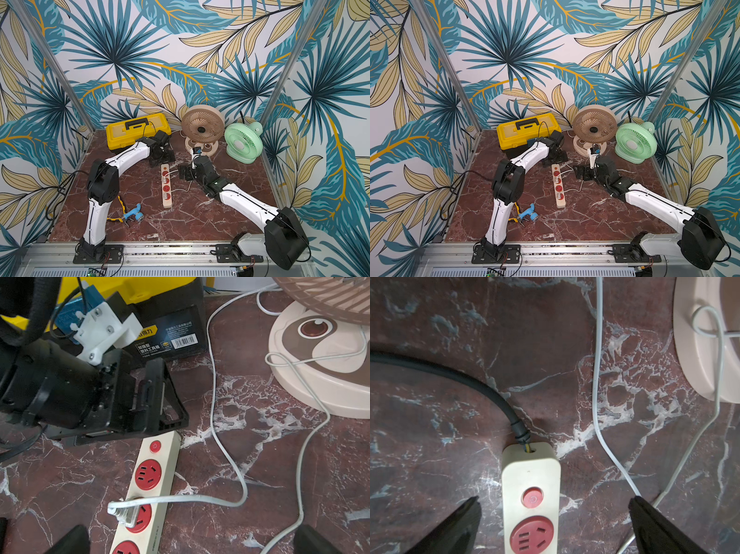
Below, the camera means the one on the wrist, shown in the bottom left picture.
How far should I advance the hand so its fingertips are level with the white plug at (127, 512)? Roughly is fine.
approx. 10 cm
How far do I shift left or right to line up with the white plug at (127, 512)? Roughly is fine.
left by 7 cm
